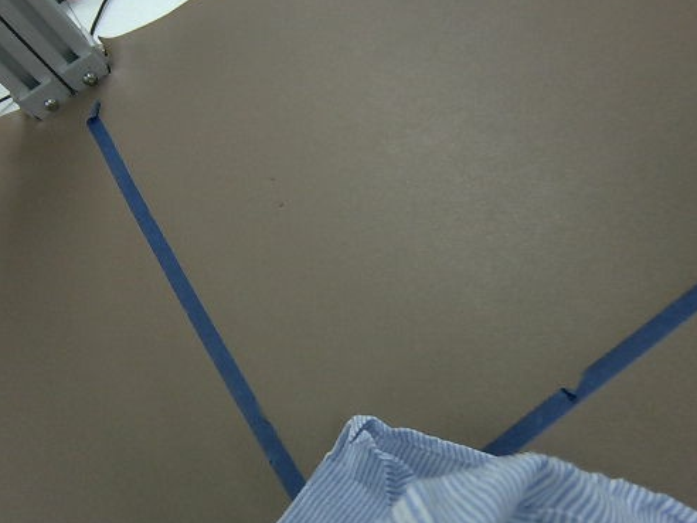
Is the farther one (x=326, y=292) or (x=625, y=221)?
(x=326, y=292)

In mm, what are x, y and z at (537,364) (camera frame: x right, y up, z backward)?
(88, -48, -302)

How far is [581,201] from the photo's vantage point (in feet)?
1.091

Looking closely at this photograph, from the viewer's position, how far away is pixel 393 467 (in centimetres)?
29.4

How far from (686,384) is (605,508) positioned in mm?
82

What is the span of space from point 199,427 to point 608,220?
0.233 metres

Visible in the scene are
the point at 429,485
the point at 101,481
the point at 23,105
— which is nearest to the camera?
the point at 429,485

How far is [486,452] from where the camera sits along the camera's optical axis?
29.1cm

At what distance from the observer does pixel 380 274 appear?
0.349 m

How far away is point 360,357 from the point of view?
33.0cm

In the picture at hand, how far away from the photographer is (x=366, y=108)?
15.90 inches

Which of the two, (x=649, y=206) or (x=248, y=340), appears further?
(x=248, y=340)

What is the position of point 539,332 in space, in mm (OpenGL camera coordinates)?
(91, -34, -309)

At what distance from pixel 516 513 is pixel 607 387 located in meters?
0.091

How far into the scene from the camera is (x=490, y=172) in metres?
0.357

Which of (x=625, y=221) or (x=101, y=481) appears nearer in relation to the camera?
(x=625, y=221)

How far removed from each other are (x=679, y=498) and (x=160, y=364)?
0.262m

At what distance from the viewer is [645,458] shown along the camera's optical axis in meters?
0.270

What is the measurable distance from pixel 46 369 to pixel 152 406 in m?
0.078

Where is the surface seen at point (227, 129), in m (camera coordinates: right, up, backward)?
(-0.079, 0.086, -0.431)

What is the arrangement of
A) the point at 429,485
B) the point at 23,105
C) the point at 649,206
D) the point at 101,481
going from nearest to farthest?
the point at 429,485 < the point at 649,206 < the point at 101,481 < the point at 23,105

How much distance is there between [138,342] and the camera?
37.6cm

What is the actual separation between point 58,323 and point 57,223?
75 millimetres
